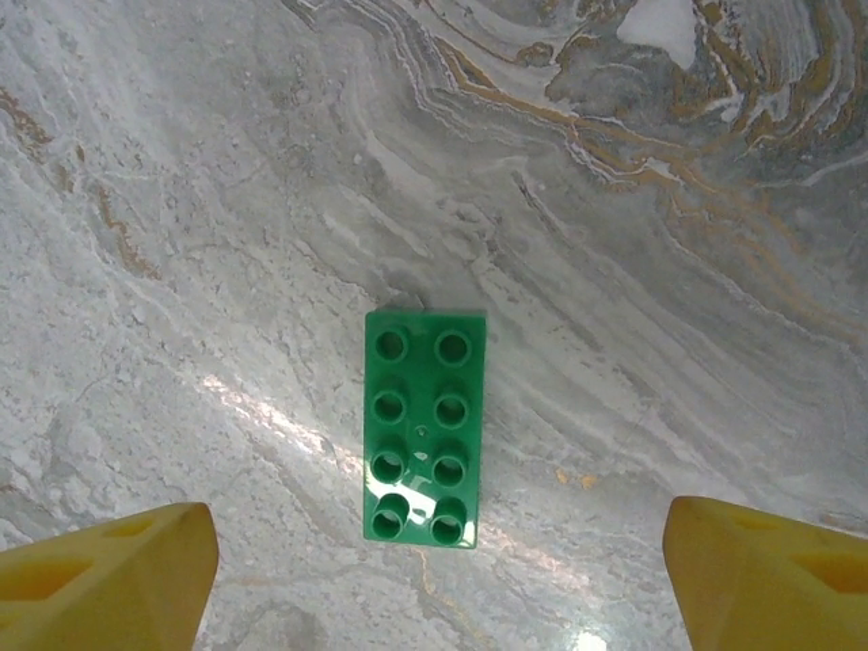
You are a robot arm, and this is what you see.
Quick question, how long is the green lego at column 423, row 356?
It's 6.4 cm long.
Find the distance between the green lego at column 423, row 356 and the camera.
It's about 13.6 cm away.
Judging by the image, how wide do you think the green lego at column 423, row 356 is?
Best guess: 3.1 cm.
